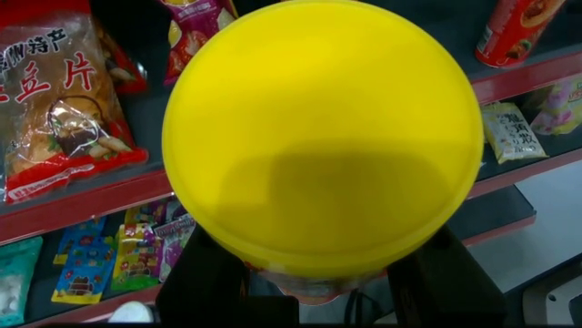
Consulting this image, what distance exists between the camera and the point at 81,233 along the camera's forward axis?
771mm

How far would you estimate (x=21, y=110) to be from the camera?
350mm

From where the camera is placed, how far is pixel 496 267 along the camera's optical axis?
114.4 cm

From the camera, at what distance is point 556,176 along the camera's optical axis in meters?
1.322

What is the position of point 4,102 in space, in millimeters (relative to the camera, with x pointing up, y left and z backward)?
(82, 349, -354)

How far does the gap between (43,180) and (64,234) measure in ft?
1.784

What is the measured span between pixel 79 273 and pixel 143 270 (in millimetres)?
168

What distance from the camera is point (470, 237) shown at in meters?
1.091

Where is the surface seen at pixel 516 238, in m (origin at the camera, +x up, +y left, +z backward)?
(-0.279, -0.919, -1.194)

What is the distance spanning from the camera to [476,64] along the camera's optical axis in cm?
42.0

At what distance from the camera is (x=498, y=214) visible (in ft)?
3.718

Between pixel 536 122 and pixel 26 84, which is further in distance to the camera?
pixel 536 122

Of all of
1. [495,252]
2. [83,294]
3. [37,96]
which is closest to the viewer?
[37,96]

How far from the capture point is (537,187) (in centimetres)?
129.8

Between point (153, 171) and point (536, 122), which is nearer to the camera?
point (153, 171)

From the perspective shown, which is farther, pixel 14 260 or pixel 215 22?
pixel 14 260

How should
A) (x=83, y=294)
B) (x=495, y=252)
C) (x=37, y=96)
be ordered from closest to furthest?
(x=37, y=96) < (x=83, y=294) < (x=495, y=252)

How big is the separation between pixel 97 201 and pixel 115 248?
46.8 centimetres

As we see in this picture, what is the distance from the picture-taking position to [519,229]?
120.7 cm

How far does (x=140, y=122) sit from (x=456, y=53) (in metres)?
0.478

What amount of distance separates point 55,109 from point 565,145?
1.166 metres

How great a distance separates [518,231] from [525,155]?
1.931 ft

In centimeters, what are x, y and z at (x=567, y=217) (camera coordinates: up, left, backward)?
(-20.0, -116.4, -123.6)
